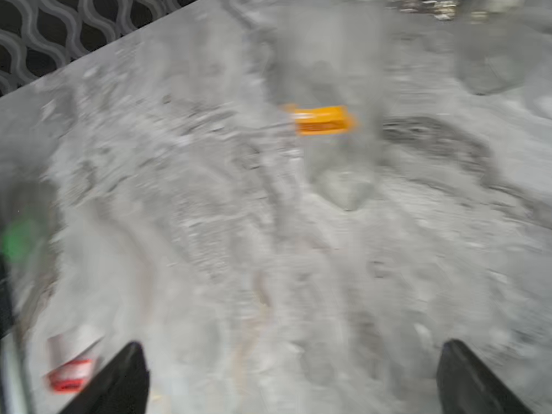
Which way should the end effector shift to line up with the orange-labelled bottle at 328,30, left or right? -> right
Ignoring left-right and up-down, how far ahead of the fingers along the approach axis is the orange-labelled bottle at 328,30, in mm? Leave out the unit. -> 142
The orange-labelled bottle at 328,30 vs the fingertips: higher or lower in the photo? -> higher
